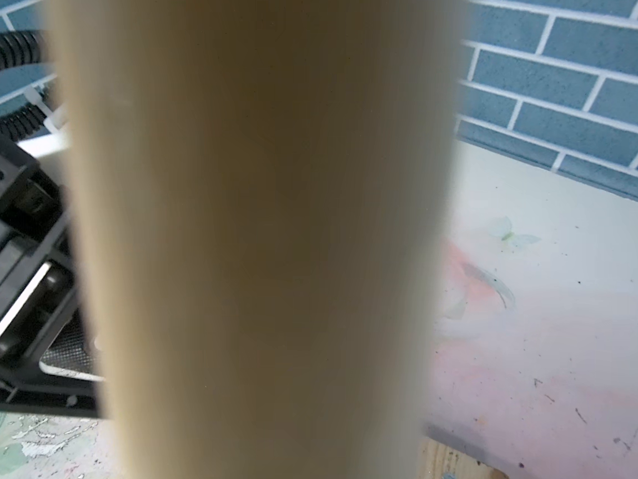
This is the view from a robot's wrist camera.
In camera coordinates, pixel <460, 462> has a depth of 23.5 centimeters.
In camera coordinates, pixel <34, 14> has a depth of 47.3 centimeters.
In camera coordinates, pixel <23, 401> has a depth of 8.2 centimeters.
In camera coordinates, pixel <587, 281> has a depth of 37.7 centimeters.
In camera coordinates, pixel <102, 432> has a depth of 27.1 centimeters.
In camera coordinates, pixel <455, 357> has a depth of 32.4 centimeters.
